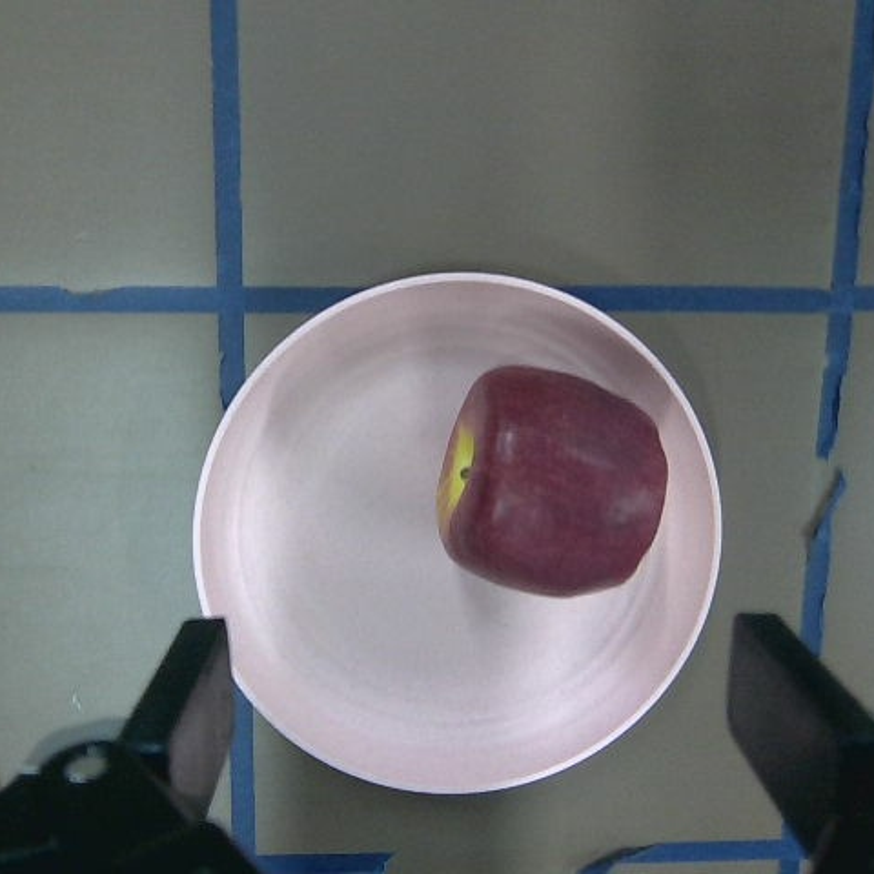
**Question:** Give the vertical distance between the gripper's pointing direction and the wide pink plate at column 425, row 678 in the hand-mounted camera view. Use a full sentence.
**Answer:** On the wrist cam picture, the wide pink plate at column 425, row 678 is away from where the fingers aim, vertically, by 9.8 cm down.

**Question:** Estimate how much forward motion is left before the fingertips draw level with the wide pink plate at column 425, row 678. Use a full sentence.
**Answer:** The approach-axis offset between the TCP and the wide pink plate at column 425, row 678 is 17.0 cm.

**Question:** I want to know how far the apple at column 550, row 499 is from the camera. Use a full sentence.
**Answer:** The camera's distance to the apple at column 550, row 499 comes out to 25.9 cm.

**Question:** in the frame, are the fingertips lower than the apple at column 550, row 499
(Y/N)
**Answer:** Y.

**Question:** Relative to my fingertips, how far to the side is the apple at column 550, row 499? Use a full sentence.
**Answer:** Measured sideways from the fingers, the position of the apple at column 550, row 499 is 2.7 cm to the right.

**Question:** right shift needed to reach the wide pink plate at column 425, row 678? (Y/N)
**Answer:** N.

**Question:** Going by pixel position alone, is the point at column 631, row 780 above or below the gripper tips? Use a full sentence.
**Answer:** The point at column 631, row 780 appears below the gripper tips in the image.

